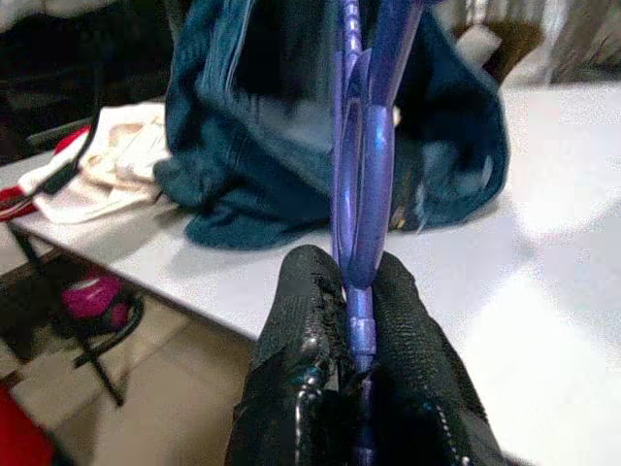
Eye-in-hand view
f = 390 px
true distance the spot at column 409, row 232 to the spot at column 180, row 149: 8.7 inches.
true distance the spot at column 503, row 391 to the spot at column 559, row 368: 1.3 inches.
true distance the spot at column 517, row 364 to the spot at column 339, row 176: 6.7 inches.
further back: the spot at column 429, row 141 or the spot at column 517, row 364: The spot at column 429, row 141.
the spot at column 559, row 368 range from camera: 7.7 inches.
